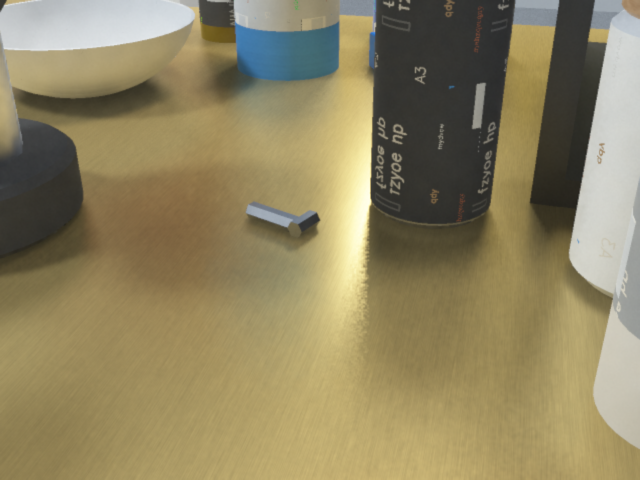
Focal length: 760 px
What's the distance from my viewpoint to the bowl at (x=90, y=30) in cm? Round it. Approx. 67 cm.
Looking at this photo, what's the depth of the hex key at (x=283, y=219) in cm? Round it. Approx. 39 cm.
Depth reading at pixel (x=66, y=174) in cm? Round it. Approx. 39 cm.
Give the 3D distance separating the hex key at (x=283, y=219) and the bowl at (x=90, y=30). Report lengths in cm. Round it. Approx. 38 cm.
What's the z-distance of pixel (x=4, y=68) from the camera in cm? Round it. Approx. 37 cm.
Estimate the distance between the camera and pixel (x=494, y=116). Report lengths in cm. Round it. Approx. 37 cm.
